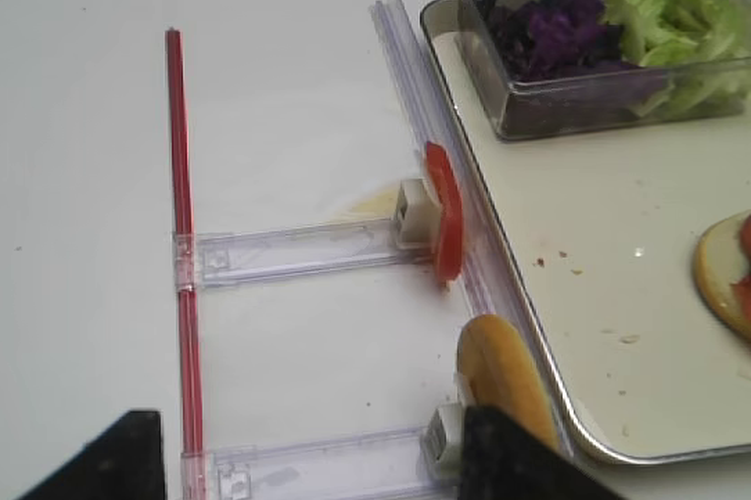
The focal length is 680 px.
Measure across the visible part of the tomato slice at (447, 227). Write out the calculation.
Real span ≈ 7.9 cm
Edges: (441, 146), (452, 280)
Apparent span = √((452 - 441)² + (280 - 146)²) = 134 px
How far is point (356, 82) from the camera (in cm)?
49.4
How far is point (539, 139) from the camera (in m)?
0.458
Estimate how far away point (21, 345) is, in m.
0.376
